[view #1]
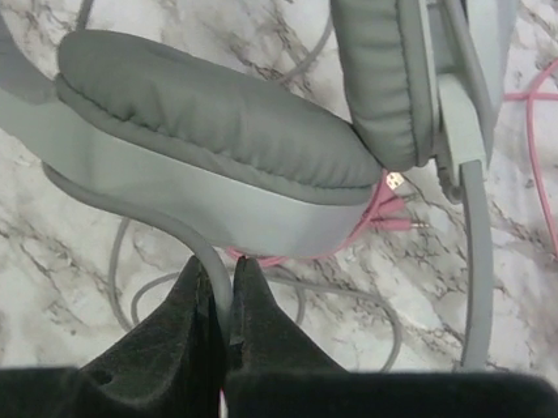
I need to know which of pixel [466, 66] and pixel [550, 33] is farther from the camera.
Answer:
Pixel [550, 33].
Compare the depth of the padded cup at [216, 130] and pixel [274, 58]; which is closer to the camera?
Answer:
The padded cup at [216, 130].
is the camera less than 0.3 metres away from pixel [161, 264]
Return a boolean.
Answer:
False
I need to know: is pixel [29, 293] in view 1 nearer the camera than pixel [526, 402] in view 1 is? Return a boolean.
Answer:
False
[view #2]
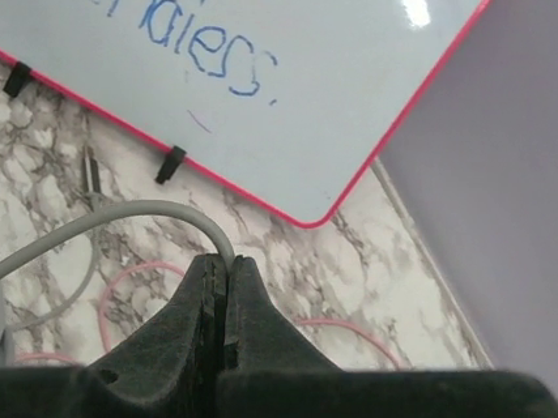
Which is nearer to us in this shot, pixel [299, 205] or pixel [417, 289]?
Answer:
Pixel [299, 205].
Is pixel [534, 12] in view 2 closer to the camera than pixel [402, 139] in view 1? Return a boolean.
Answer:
False
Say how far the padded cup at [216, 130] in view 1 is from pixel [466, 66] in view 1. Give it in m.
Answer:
About 0.070 metres.
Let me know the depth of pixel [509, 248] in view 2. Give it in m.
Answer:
About 0.587 metres.
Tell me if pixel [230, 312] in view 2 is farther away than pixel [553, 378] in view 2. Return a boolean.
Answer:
False
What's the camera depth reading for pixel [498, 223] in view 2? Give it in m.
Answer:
About 0.584 metres.
